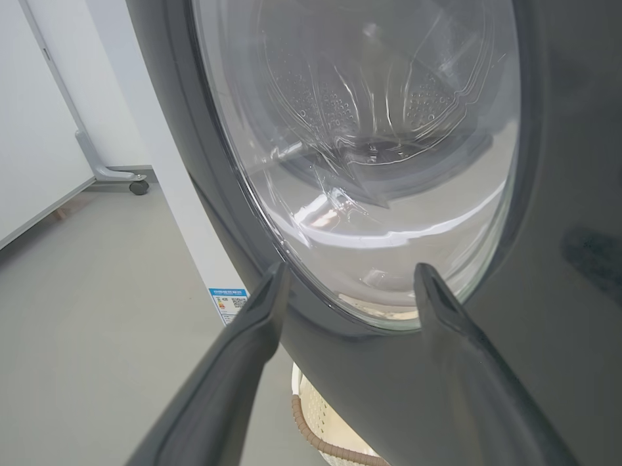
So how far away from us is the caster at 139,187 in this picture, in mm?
Maybe 1239 mm.

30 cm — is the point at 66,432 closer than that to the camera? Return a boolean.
False

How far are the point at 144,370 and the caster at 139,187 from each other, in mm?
Straight line: 800 mm.

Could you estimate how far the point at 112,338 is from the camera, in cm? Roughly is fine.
Somewhere near 71 cm.

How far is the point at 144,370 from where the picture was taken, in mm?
633 mm, roughly.

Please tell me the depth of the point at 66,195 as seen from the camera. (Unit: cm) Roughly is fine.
Around 115 cm.

